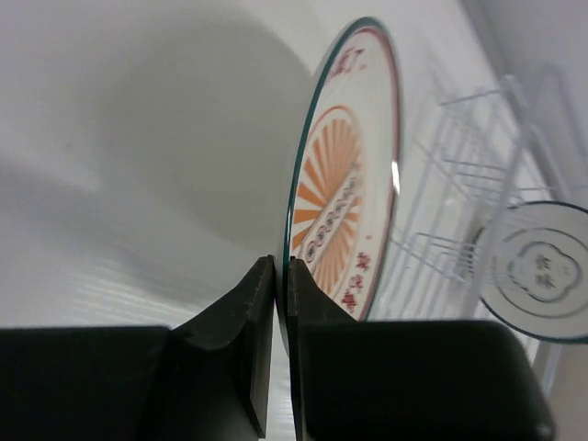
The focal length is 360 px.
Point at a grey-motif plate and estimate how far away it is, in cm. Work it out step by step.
Location: (542, 272)
Endpoints: (534, 201), (534, 336)
Span in the image = 336 - 201 = 135 px
True span: about 17.6 cm
Depth = focal length * true span / span in the image = 360 * 17.6 / 135 = 46.9 cm
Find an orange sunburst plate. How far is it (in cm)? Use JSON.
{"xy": [347, 197], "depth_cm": 21.5}
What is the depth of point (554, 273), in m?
0.453
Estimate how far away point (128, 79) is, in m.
0.204
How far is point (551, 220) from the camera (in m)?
0.469
